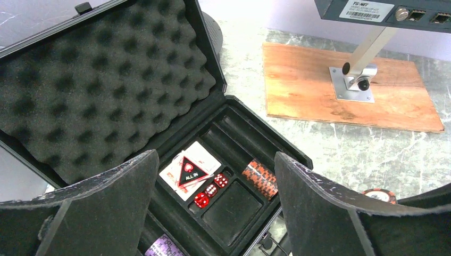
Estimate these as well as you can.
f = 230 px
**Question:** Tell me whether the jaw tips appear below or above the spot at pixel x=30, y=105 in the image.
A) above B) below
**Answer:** B

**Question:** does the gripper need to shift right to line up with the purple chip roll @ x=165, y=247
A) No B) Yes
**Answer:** A

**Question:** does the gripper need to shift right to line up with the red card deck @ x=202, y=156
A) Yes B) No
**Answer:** B

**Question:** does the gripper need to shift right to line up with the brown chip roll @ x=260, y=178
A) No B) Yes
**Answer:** B

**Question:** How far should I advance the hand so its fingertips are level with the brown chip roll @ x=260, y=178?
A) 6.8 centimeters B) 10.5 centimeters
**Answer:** B

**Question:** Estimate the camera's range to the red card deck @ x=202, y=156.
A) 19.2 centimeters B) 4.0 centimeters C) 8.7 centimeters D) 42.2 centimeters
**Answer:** D

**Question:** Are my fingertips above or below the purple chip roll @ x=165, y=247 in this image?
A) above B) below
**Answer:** A

